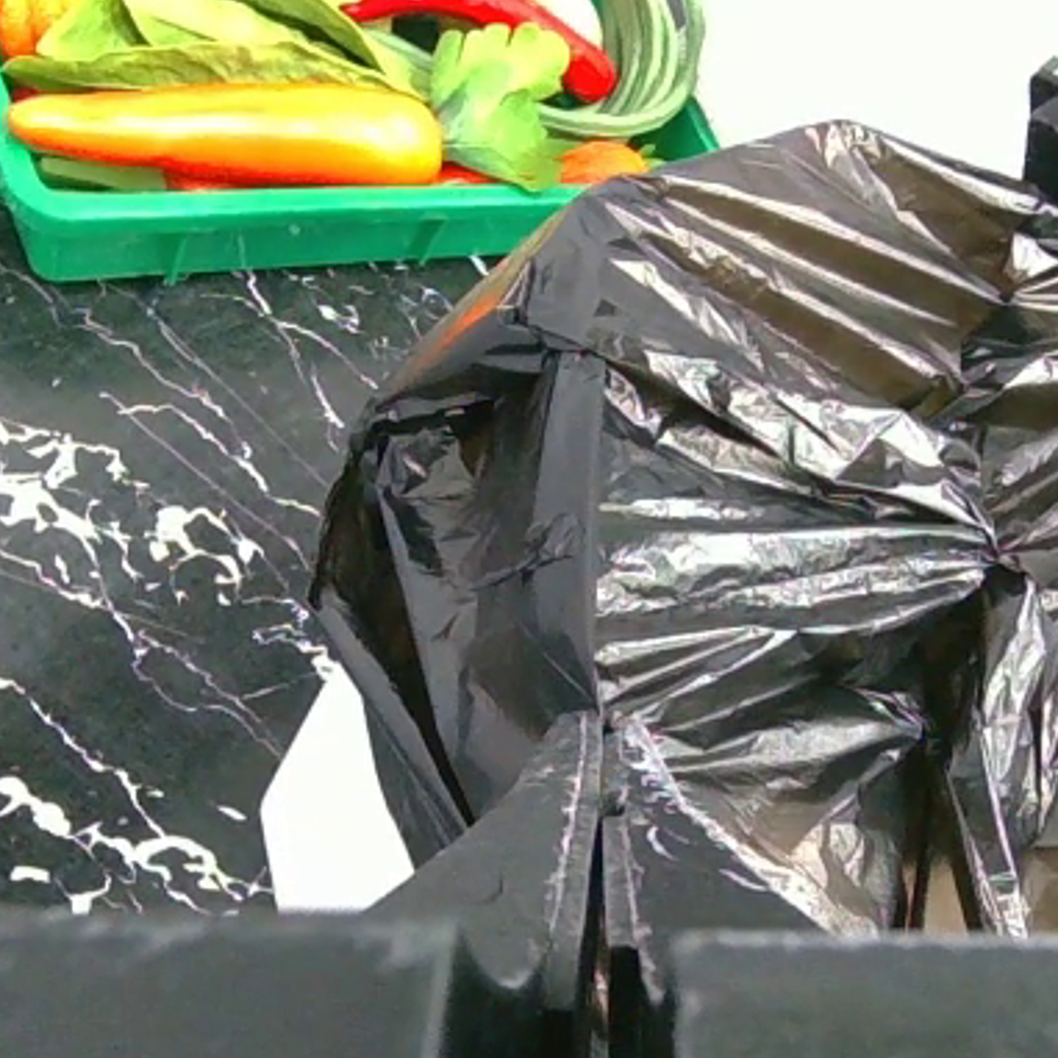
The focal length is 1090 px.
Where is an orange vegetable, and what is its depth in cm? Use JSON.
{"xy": [309, 134], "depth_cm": 44.3}
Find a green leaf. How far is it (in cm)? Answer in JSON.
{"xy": [192, 65], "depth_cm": 43.1}
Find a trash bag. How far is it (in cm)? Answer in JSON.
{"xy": [815, 470], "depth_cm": 18.0}
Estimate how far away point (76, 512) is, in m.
0.41
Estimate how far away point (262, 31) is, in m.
0.45
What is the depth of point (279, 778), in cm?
41.7
